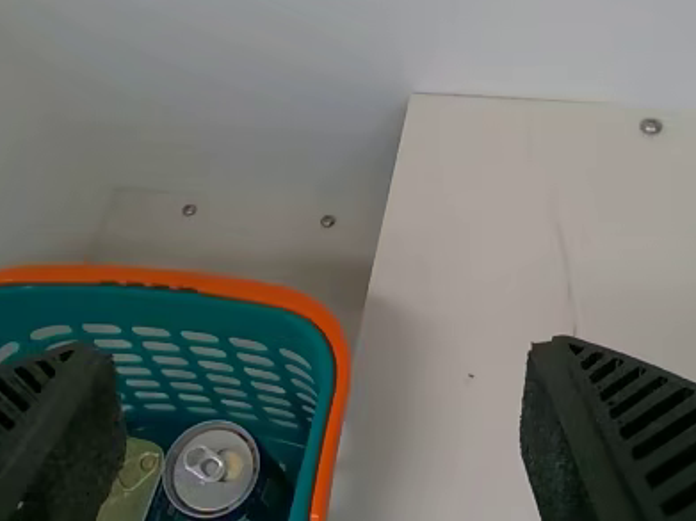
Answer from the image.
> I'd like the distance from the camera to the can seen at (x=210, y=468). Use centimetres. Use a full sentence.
The range from the camera to the can seen at (x=210, y=468) is 37.7 centimetres.
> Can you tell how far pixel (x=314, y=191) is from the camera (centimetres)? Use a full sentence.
From where the picture was taken, pixel (x=314, y=191) is about 64.7 centimetres away.
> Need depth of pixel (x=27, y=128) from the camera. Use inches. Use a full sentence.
Relative to the camera, pixel (x=27, y=128) sits at a depth of 23.2 inches.
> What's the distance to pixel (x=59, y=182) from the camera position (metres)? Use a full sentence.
Measured from the camera, pixel (x=59, y=182) is 0.635 metres away.
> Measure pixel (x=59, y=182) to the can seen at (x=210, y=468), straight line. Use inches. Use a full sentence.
From pixel (x=59, y=182) to the can seen at (x=210, y=468) it is 14.5 inches.
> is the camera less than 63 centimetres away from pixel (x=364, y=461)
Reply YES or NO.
YES.
